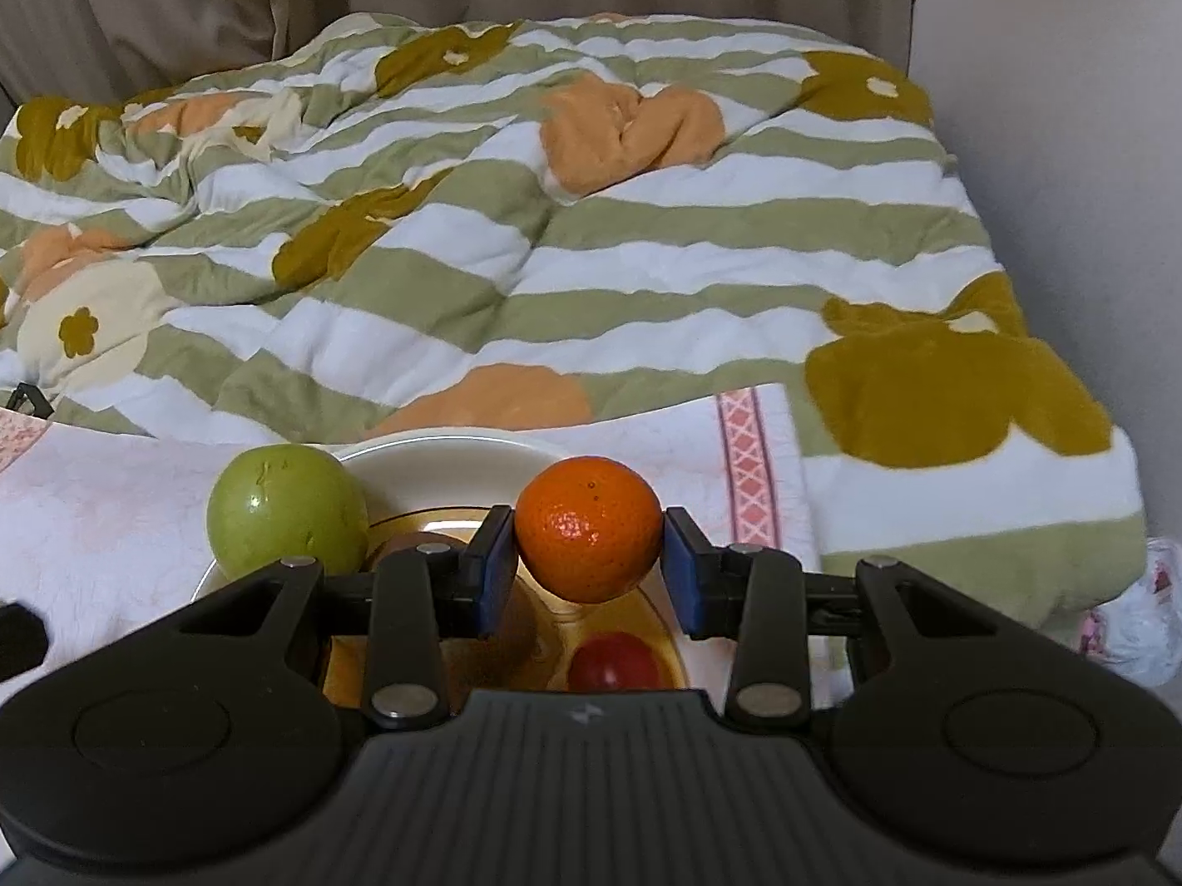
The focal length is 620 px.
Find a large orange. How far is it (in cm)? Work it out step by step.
Pixel: (586, 521)
Edges: (588, 456), (588, 602)
Span in the image = 602 − 456 = 146 px
Physical span ≈ 3.3 cm
Depth = focal length × physical span / span in the image = 620 × 3.3 / 146 = 14.0 cm
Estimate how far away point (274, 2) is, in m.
0.912
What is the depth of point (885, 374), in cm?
37.2
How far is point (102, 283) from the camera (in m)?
0.605
